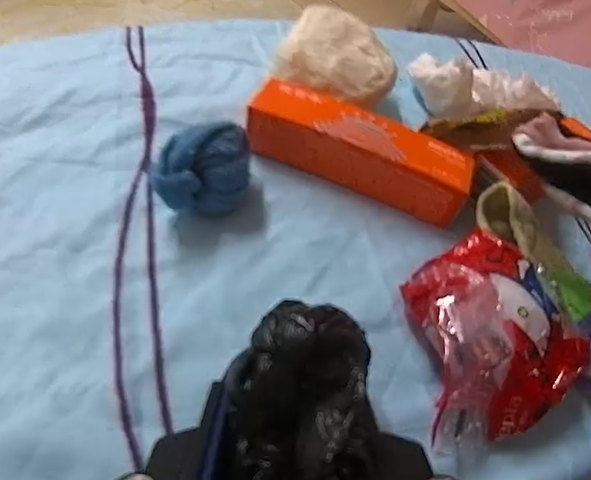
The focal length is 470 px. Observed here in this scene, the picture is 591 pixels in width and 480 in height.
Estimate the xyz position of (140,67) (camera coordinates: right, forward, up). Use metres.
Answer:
(-0.077, 0.219, 0.088)

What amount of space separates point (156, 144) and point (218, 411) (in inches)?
4.96

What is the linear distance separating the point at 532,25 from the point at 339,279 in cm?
158.2

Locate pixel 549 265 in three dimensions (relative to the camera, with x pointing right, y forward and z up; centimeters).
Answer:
(9.7, 16.4, -0.8)

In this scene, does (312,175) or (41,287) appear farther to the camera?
(312,175)

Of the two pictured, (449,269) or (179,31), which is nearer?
(449,269)

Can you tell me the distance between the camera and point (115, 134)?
0.189m

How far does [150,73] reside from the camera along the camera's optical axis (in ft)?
0.708

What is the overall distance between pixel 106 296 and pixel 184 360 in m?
0.035

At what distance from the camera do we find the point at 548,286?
0.452 ft

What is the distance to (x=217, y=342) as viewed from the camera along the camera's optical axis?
0.142 metres

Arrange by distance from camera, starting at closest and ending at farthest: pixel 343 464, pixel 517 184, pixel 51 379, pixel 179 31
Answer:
pixel 343 464
pixel 51 379
pixel 517 184
pixel 179 31

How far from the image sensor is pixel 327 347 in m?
0.102

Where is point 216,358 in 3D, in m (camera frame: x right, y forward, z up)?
(-0.024, 0.139, -0.035)

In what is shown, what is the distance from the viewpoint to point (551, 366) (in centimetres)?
13.0

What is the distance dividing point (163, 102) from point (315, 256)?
4.04 inches

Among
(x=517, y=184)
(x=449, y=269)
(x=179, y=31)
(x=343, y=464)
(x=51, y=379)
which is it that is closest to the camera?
(x=343, y=464)

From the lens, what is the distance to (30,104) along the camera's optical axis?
193 millimetres

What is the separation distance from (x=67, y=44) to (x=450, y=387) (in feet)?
0.824

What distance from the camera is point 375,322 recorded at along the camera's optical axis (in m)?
0.155

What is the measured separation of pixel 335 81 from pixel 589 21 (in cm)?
145.5

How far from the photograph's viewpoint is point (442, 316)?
0.442ft
